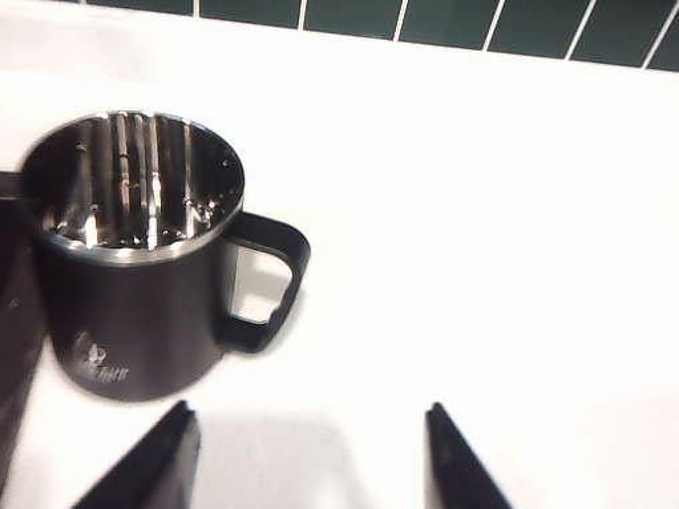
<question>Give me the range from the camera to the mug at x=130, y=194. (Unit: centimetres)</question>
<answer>Looks like 29.0 cm.</answer>
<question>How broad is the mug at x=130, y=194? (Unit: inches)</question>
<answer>It's about 3.6 in across.</answer>
